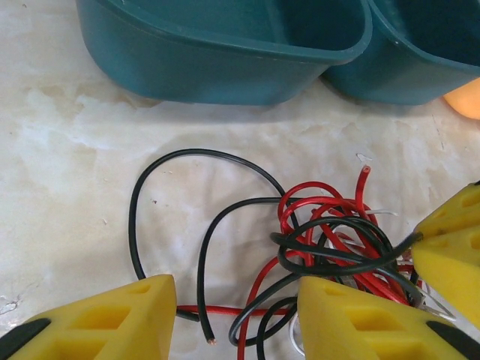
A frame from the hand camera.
To center on the orange bin at (463, 99), the arm must translate right.
The fingertips would come level with the teal plastic tub at (215, 52) after a forward move of 67 mm.
The left-right offset of the teal plastic tub at (215, 52) with respect to the end effector is 10 mm left.
Relative to where the gripper currently aims, the dark teal plastic bin at (422, 54) lies 116 mm right and 64 mm up.
Measured along the approach axis, the fingertips are short of the orange bin at (463, 99) by 231 mm.
